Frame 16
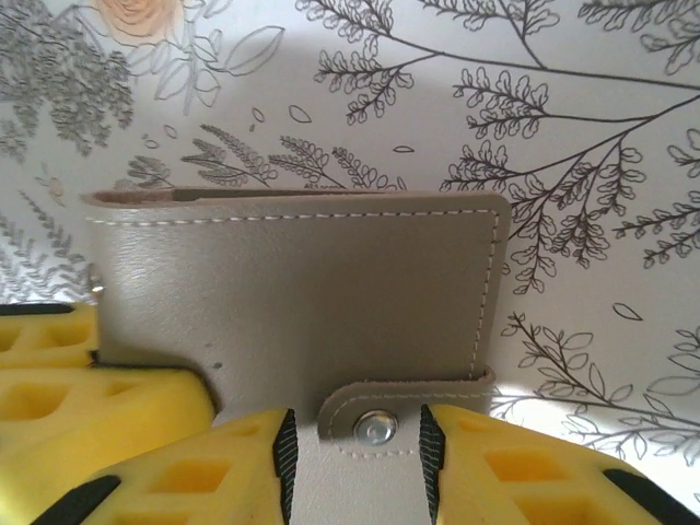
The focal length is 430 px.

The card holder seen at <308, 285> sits 3.4 cm from the gripper's fingertips.
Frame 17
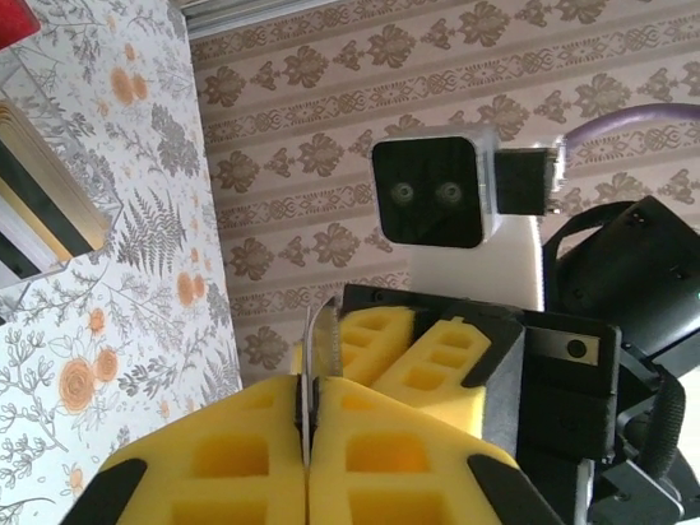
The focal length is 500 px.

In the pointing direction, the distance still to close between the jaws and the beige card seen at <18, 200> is 15.1 cm.
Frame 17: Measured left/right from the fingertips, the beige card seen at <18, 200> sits 13.8 cm left.
